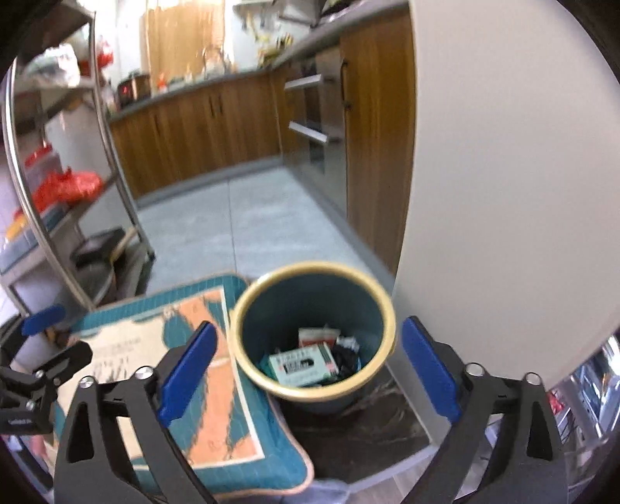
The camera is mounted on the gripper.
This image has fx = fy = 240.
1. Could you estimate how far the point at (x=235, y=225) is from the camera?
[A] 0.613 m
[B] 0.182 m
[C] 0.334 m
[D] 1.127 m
D
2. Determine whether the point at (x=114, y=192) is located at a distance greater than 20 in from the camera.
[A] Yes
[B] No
A
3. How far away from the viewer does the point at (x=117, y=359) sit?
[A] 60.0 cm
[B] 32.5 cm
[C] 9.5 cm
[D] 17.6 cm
B
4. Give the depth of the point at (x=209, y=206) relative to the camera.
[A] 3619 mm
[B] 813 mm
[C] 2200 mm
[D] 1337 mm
D
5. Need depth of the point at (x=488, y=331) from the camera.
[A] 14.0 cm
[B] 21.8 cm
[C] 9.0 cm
B
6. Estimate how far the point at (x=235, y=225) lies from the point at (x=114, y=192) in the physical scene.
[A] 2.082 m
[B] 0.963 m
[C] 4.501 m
B
